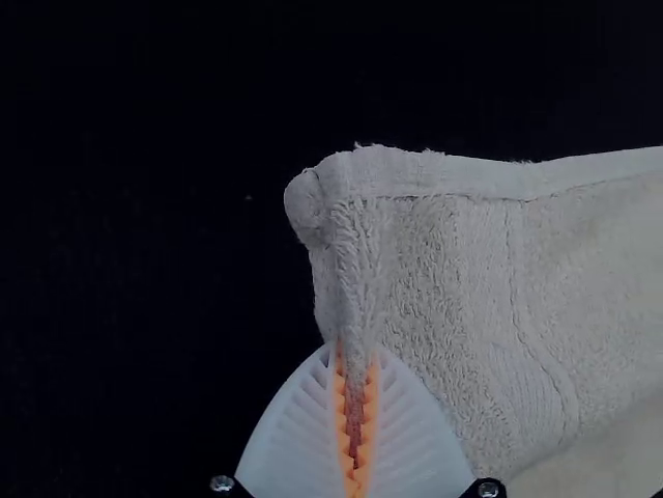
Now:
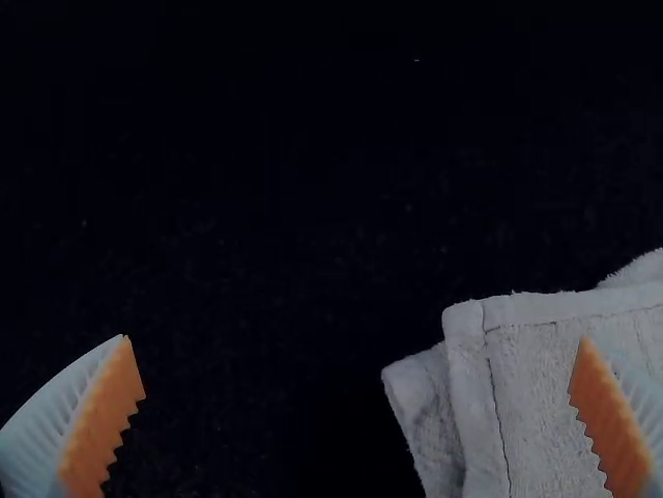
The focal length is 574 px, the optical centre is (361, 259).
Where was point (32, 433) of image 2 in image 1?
on the gripper
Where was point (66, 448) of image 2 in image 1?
on the gripper
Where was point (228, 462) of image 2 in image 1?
out of view
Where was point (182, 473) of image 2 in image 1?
out of view
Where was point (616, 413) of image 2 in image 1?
on the gripper
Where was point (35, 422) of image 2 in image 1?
on the gripper
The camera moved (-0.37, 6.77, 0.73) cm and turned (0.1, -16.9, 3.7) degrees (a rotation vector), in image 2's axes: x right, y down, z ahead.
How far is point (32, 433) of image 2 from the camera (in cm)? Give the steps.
Match in image 1: it moves with the camera, so can't triangulate
Estimated depth ≈ 8.6 cm
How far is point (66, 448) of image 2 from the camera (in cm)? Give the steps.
Match in image 1: it moves with the camera, so can't triangulate
Estimated depth ≈ 8.6 cm
